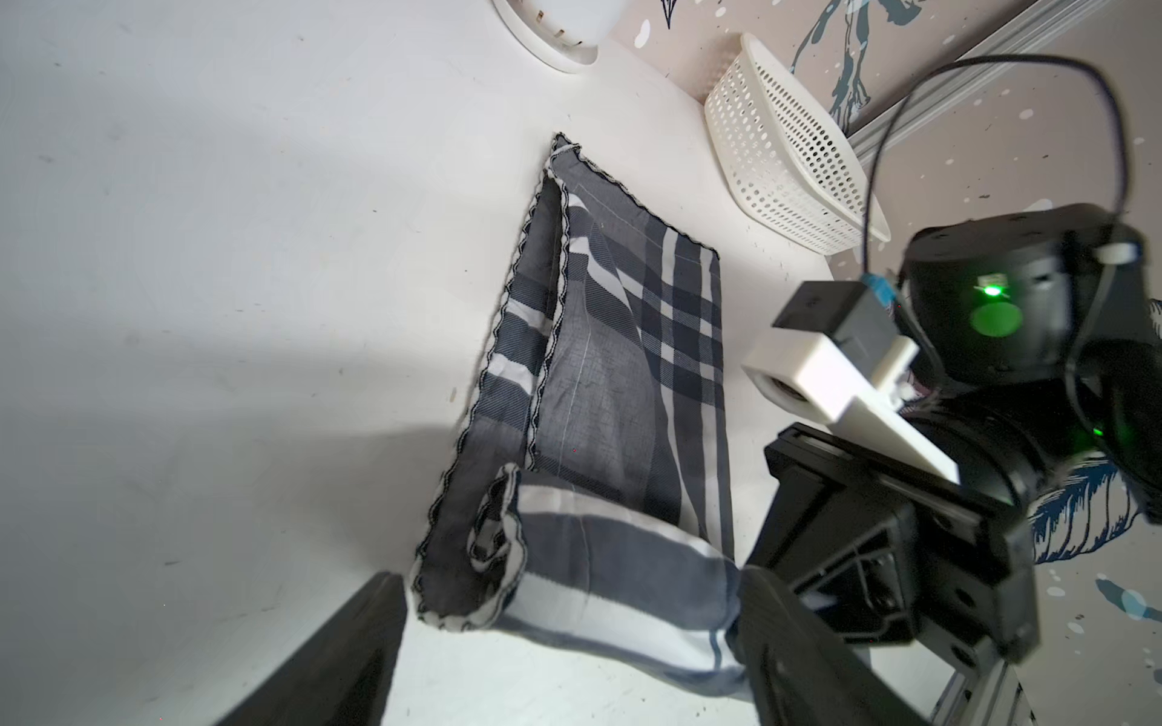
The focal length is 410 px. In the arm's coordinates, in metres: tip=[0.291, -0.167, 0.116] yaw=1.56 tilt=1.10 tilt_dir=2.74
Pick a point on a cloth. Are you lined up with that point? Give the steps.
Cloth: at (575, 550)
Spot straight below the gripper: (429, 590)
Error right in the image ≈ 0.030 m
Error up in the image ≈ 0.011 m
Image right, in the arm's axes = (cos(yaw), sin(yaw)) = (cos(1.56), sin(1.56)) = (0.011, 1.000)
Image up, in the arm's axes = (-sin(yaw), cos(yaw)) = (-1.000, 0.011)
Move = error right × image right + error up × image up = 0.030 × (0.011, 1.000) + 0.011 × (-1.000, 0.011) = (-0.011, 0.030) m
Goal = tip + move = (0.291, -0.167) + (-0.011, 0.030) = (0.280, -0.137) m
Distance to move = √((-0.011)² + 0.030²) = 0.032 m
Lined up (within 0.02 m)? 0.032 ≥ 0.02, so no
